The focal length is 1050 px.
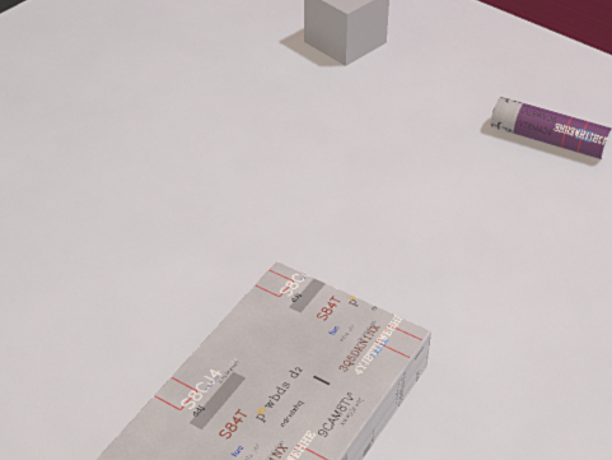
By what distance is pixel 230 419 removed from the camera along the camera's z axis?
1.415 ft

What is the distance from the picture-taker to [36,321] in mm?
505

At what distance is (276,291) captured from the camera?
48.4 cm

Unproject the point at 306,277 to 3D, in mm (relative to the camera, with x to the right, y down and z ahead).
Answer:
(0, 22, 491)

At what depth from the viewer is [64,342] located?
49.6cm

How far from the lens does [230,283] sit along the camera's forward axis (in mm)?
524

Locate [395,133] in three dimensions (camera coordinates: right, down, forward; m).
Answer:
(0.052, -0.056, 0.612)

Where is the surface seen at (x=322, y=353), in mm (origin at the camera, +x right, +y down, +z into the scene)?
(7, 54, 457)

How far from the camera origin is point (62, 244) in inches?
21.44

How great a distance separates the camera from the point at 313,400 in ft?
1.44

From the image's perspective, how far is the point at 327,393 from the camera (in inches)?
17.38

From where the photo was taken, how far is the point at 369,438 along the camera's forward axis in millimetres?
446
